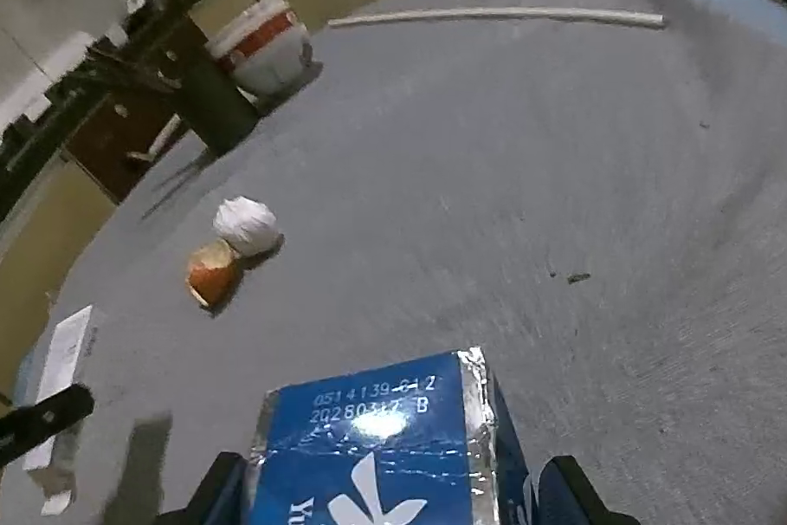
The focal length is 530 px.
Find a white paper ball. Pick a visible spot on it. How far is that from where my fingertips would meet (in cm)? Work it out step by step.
Where the fingertips would meet: pixel (394, 466), depth ≈ 12.9 cm
White paper ball: pixel (243, 223), depth ≈ 37.5 cm
Ahead = object depth − fingertip depth = 37.5 − 12.9 = 24.6 cm
Right of the fingertips ≈ -10.8 cm
Down from the fingertips ≈ -10.7 cm
Straight-line distance = √(ahead² + right² + down²) = √(24.6² + (-10.8)² + (-10.7)²) = 28.9 cm
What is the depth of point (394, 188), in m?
0.358
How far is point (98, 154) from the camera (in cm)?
85.6
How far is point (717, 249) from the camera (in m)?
0.201
